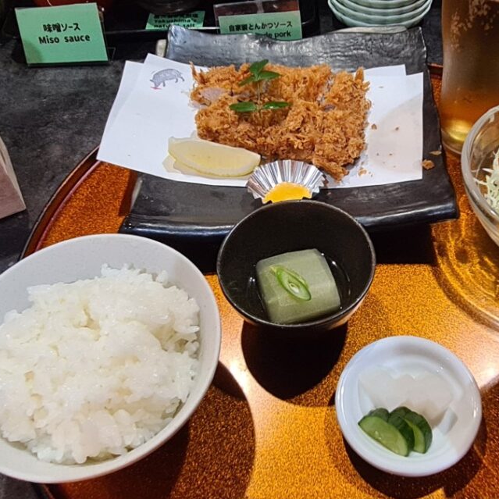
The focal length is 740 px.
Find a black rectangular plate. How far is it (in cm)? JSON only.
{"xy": [235, 204], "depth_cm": 52.3}
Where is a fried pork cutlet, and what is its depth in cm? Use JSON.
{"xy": [289, 127], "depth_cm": 54.0}
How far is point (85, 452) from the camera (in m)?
0.36
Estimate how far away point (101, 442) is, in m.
0.36
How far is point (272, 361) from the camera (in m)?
0.44
